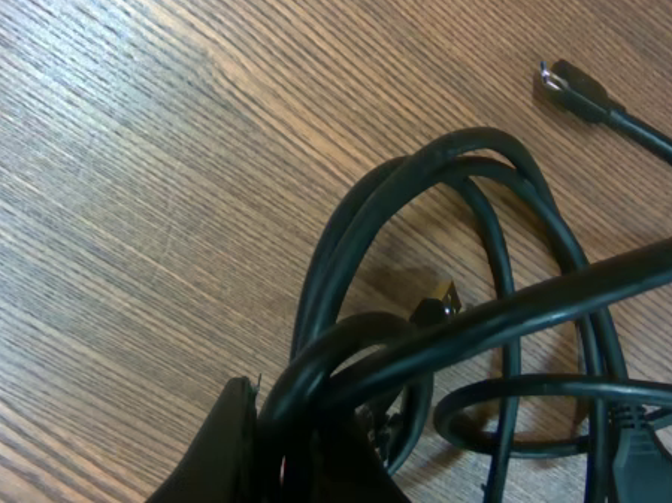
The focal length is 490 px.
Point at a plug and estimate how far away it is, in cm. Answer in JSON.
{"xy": [577, 93], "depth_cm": 16.2}
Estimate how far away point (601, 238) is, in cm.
17.2
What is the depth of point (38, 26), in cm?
14.8
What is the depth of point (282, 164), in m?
0.16
